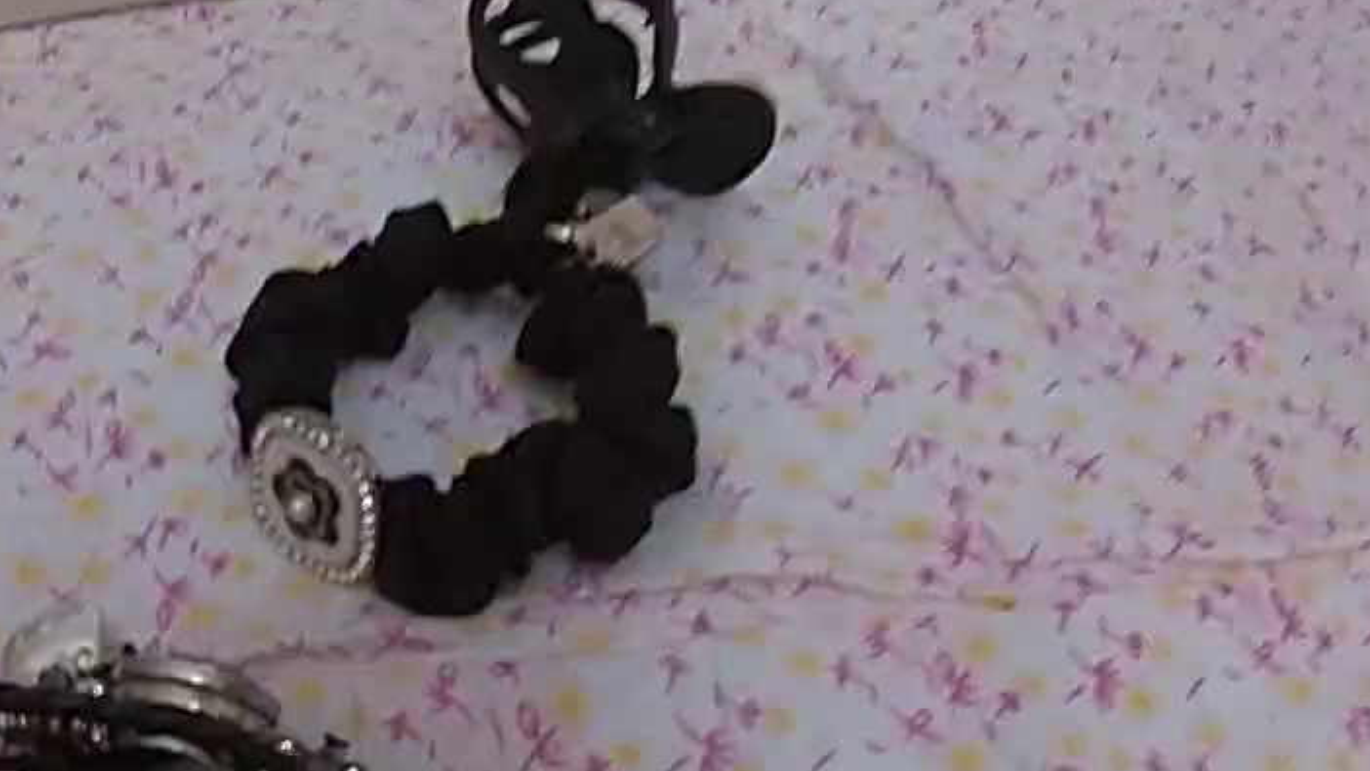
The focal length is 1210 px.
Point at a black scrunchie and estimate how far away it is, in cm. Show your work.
Pixel: (586, 483)
Opposite edges: (253, 478), (664, 328)
Apparent size = sqrt((664 - 253)^2 + (478 - 328)^2) = 438 px
Actual size ≈ 5.8 cm
Distance = focal length * actual size / apparent size = 1210 * 5.8 / 438 = 16.0 cm
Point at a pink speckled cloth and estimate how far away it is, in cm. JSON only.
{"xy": [1257, 510], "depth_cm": 16.1}
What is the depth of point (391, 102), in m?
0.222
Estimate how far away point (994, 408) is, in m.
0.174
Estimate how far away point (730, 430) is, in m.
0.171
